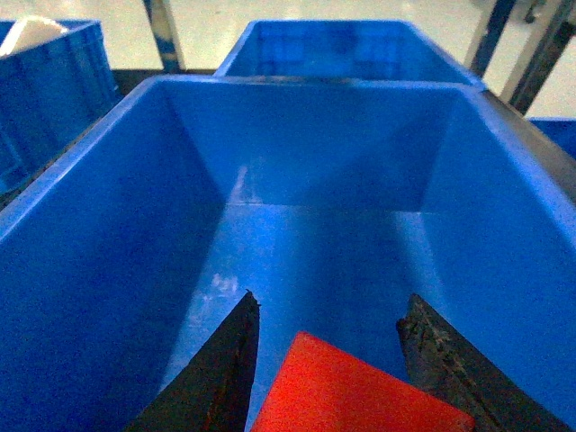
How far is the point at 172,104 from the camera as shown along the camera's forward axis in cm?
41.4

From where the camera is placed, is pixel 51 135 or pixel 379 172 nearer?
pixel 379 172

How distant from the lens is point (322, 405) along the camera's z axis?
0.227 feet

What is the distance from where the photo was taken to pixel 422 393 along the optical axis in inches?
3.20

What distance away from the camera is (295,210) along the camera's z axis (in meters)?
0.489

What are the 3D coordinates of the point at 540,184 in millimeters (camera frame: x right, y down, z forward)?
(167, -27, 246)

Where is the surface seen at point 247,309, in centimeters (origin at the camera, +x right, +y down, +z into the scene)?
(-1.2, 2.1, 8.7)

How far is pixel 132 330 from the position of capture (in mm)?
338

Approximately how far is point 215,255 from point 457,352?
0.378m

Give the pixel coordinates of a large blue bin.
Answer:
(109, 207)

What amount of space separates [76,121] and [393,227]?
0.618 m

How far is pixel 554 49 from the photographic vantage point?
0.706m

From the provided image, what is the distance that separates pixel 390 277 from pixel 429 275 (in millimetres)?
45

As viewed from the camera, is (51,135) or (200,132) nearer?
(200,132)

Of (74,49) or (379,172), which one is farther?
(74,49)

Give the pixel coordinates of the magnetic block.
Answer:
(351, 391)

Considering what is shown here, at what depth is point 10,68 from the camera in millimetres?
522

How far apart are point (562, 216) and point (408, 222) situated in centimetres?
24.8

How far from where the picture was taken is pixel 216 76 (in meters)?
0.405
